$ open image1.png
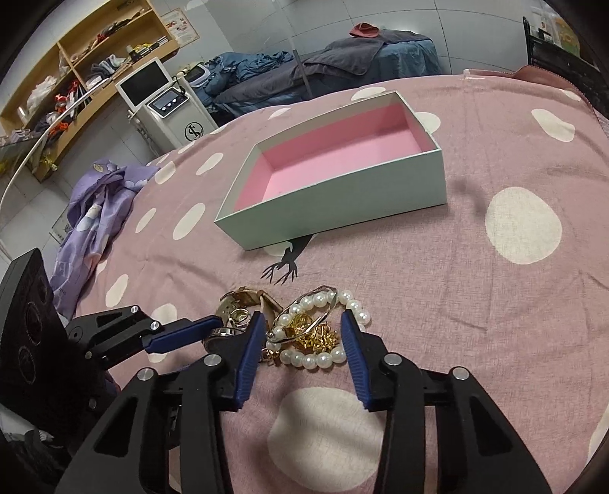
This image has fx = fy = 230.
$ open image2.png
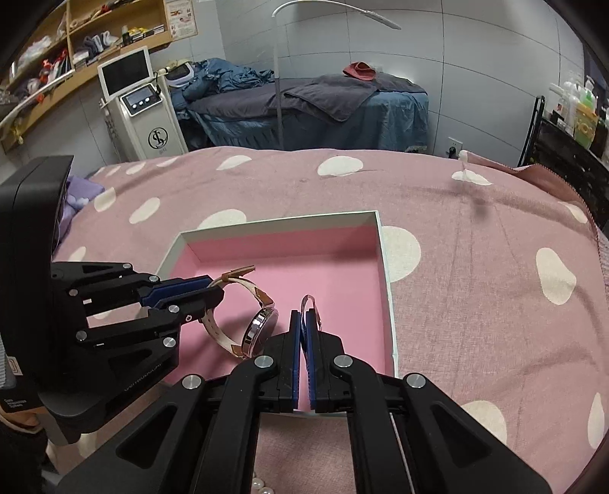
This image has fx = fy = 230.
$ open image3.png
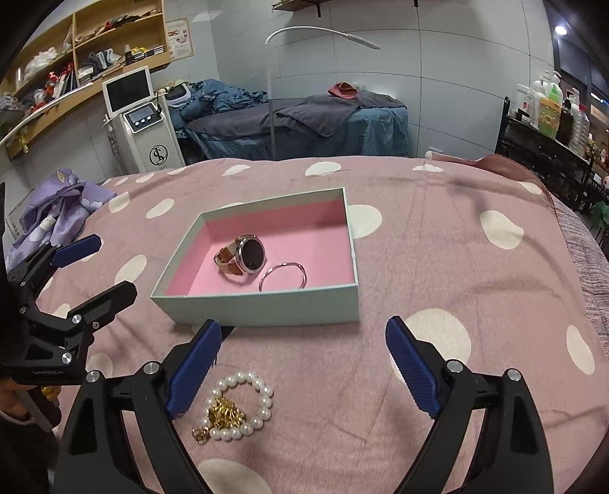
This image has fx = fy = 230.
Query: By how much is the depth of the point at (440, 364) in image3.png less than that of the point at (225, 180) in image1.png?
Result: 28.2 cm
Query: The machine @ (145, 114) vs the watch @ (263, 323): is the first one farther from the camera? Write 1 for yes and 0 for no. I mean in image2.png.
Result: 1
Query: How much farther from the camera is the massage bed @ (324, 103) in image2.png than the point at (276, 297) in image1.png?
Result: 45.7 cm
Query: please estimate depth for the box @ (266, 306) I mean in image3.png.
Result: 18.1 cm
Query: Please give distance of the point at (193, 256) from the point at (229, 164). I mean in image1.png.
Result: 20.8 cm
